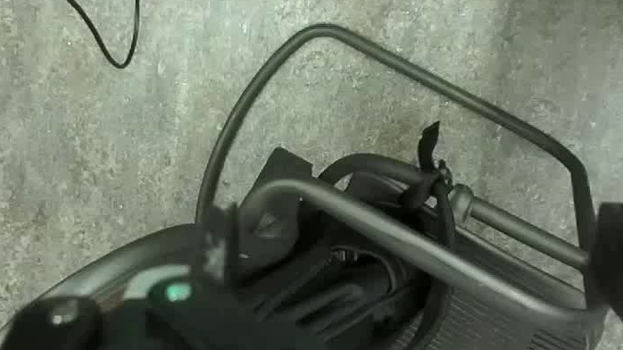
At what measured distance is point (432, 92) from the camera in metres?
1.268

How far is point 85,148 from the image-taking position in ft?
4.742

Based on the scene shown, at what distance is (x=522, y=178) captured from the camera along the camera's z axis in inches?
51.54

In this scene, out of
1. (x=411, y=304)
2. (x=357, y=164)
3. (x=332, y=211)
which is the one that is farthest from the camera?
(x=357, y=164)

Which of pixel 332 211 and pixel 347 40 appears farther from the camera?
pixel 347 40

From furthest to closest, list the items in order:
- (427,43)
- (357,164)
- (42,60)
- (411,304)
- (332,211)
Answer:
(42,60) → (427,43) → (357,164) → (411,304) → (332,211)

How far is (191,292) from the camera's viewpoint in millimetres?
115

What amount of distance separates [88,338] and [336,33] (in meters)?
1.184

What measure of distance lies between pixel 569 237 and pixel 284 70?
0.660m

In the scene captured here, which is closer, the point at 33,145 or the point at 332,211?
the point at 332,211

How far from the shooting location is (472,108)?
1.259 meters

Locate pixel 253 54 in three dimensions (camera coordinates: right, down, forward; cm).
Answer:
(-11.8, -24.2, 130.0)

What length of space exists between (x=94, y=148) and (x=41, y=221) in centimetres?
25.2

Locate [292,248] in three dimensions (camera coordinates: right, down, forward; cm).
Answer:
(-2.1, 7.6, 68.7)

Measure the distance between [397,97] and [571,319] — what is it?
0.707 m

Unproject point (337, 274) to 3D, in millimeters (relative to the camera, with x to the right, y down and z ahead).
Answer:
(26, 101, 672)

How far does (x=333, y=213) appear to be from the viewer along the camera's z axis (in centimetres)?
63.1

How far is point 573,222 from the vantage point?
132.5 centimetres

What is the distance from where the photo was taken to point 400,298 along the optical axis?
714mm

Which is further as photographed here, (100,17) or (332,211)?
(100,17)

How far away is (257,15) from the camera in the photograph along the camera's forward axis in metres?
1.270

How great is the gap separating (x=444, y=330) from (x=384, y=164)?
243mm

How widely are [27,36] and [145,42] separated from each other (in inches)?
10.73
